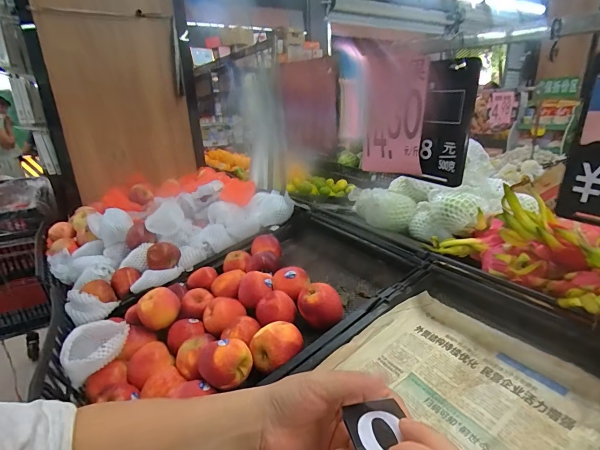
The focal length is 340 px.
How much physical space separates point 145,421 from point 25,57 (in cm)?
189.9

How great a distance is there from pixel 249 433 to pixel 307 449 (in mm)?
48

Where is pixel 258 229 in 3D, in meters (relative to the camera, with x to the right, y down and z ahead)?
(-0.108, 0.012, 0.878)

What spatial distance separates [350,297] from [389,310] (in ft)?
0.324

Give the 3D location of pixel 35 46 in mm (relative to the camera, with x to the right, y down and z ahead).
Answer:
(-1206, -812, 1542)

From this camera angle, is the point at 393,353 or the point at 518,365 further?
the point at 393,353

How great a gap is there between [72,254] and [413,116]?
0.949 metres

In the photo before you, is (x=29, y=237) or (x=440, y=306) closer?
(x=440, y=306)

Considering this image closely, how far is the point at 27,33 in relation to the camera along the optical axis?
4.830ft

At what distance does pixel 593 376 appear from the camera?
0.404m

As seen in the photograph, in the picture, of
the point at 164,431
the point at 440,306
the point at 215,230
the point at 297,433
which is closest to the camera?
the point at 297,433

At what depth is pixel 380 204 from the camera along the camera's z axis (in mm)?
789

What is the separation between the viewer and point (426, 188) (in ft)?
2.712

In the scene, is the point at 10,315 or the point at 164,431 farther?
the point at 10,315

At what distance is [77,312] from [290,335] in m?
0.494

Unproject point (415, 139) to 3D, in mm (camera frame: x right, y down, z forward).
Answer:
(195, -145, 569)

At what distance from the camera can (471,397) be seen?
425 mm

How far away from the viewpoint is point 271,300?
0.586 metres

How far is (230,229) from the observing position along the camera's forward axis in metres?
0.870

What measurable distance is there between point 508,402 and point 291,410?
0.998 ft

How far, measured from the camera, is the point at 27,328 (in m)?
1.603

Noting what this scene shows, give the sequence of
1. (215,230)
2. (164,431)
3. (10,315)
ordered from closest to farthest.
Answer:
(164,431), (215,230), (10,315)

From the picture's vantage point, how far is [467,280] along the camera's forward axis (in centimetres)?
56.9
